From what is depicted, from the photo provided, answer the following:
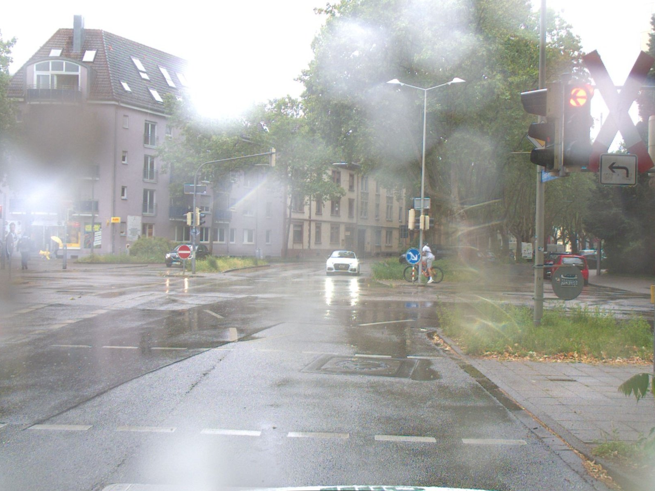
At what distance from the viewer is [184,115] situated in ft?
180

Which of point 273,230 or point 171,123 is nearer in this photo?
point 171,123

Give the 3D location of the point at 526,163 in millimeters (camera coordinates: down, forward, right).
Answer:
(-862, 7284, 2205)

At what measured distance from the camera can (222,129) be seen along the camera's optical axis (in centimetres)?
5312

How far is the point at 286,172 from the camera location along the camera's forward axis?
63.5 metres

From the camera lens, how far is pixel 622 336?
10.2m

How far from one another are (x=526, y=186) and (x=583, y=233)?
2.54ft

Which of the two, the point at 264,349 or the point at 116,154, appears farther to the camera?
the point at 116,154

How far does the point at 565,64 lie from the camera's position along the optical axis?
703 cm

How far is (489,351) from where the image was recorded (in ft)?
30.2

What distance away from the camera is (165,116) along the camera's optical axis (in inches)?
2254

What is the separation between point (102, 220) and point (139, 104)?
972 cm

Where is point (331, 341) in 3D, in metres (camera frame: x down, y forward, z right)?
(1.40, 10.15, 0.07)

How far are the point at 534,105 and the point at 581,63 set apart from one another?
615 mm

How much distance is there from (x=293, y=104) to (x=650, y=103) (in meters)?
36.9

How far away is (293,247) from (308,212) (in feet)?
15.9

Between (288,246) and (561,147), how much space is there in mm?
66808

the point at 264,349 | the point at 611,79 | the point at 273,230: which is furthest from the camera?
the point at 273,230

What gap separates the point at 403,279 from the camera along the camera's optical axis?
32047 millimetres

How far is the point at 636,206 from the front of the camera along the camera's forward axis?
41.5 metres

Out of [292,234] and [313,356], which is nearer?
[313,356]

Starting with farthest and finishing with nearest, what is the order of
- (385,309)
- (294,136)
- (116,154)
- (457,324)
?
(294,136) → (116,154) → (385,309) → (457,324)

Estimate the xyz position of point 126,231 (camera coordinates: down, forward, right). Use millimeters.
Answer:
(-1092, 54225, -16431)
